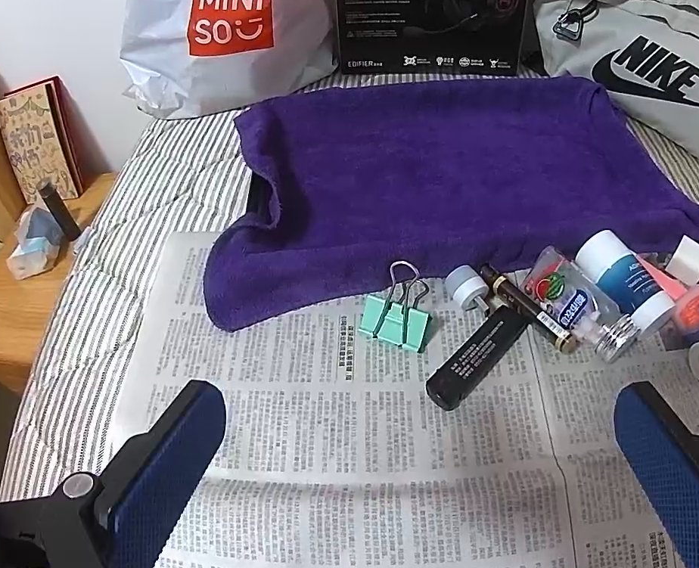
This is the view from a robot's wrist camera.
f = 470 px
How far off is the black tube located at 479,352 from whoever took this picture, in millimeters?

269 mm

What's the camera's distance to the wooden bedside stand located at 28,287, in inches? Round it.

23 in

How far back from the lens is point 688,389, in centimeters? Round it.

24 cm

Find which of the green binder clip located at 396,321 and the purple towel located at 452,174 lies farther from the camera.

the purple towel

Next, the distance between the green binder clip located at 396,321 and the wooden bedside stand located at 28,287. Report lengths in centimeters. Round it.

61 cm

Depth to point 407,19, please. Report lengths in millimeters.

443 mm

